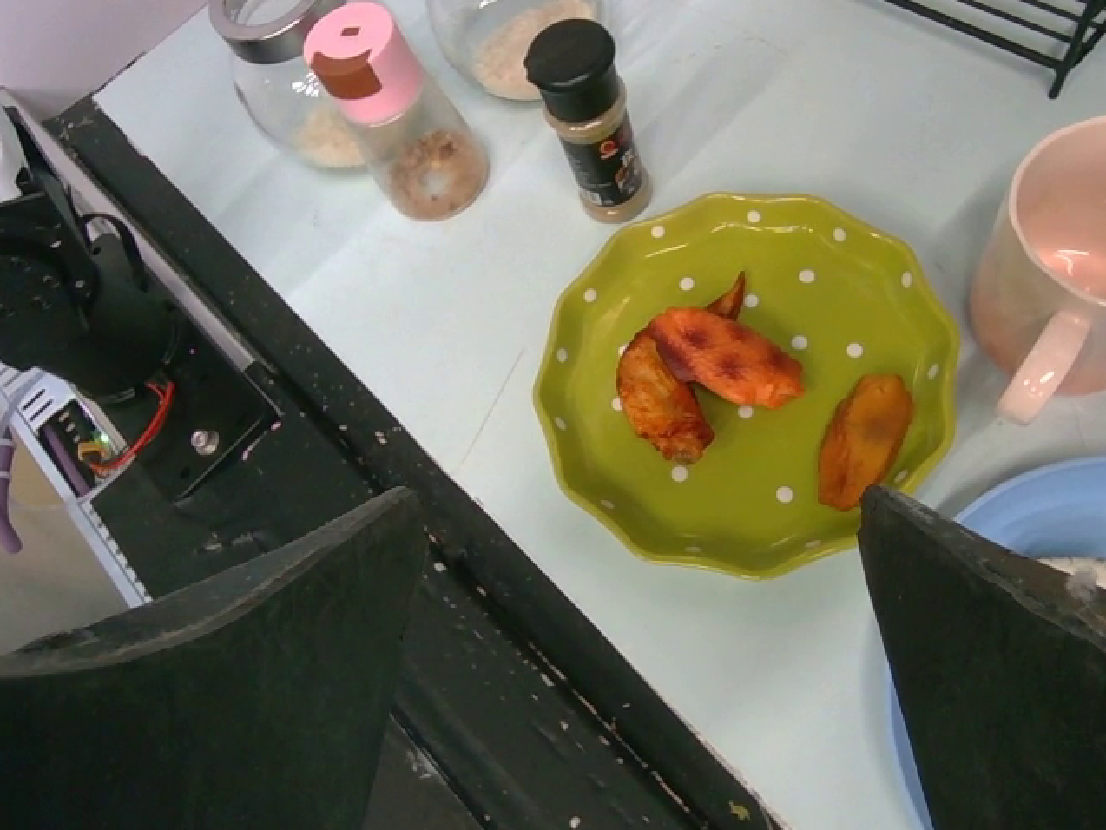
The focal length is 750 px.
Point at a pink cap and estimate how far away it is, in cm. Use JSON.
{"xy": [358, 56], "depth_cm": 34.9}
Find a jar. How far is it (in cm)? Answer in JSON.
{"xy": [487, 39], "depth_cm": 47.2}
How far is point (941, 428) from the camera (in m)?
0.320
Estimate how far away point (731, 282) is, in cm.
38.0
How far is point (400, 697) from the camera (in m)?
0.340
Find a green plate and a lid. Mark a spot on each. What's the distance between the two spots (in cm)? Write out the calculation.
Green plate: at (726, 513), depth: about 33.8 cm
Lid: at (573, 51), depth: about 32.8 cm
Difference across the image: about 21.6 cm
Depth difference = 33.8 - 32.8 = 1.0 cm
Distance = sqrt(difference across the image^2 + depth difference^2) = sqrt(21.6^2 + 1.0^2) = 21.6 cm
